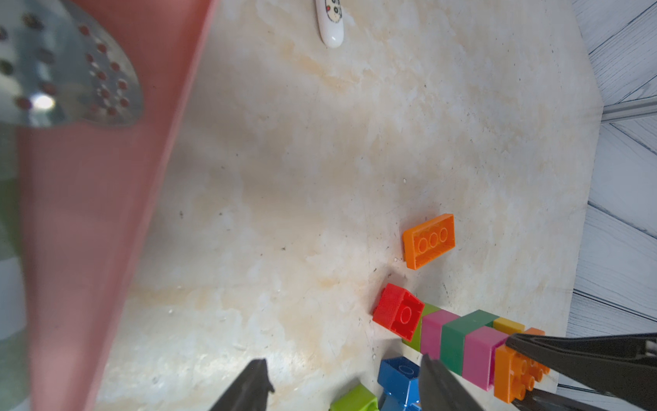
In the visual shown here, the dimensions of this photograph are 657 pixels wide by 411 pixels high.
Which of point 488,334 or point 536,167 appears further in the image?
point 536,167

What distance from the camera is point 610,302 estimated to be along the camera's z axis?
1.875 feet

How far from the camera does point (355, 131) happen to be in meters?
0.19

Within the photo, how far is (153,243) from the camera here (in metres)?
0.12

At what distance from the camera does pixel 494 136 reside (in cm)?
31.3

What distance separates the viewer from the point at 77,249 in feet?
0.35

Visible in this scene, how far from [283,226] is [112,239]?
0.08m

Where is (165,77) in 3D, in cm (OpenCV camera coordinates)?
(-7.4, -5.4, 12.3)

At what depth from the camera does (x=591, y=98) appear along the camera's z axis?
56.9 cm

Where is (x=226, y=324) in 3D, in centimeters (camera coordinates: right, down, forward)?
(-5.7, 6.3, 14.4)

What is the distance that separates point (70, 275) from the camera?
0.349ft

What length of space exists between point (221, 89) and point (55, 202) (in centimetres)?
8.2

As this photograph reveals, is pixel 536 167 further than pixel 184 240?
Yes

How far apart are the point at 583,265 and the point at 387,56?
2.471 ft

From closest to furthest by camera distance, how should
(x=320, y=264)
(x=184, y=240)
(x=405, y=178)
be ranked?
(x=184, y=240) → (x=320, y=264) → (x=405, y=178)

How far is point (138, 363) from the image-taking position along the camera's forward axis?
0.399ft

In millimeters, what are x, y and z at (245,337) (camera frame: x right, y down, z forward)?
(-49, 73, 150)

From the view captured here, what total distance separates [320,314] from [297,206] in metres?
0.07

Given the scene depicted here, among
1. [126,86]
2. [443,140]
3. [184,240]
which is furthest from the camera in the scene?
[443,140]

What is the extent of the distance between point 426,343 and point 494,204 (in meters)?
0.20

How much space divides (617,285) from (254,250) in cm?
84.4

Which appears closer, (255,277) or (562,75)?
(255,277)

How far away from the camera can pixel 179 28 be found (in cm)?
12.6
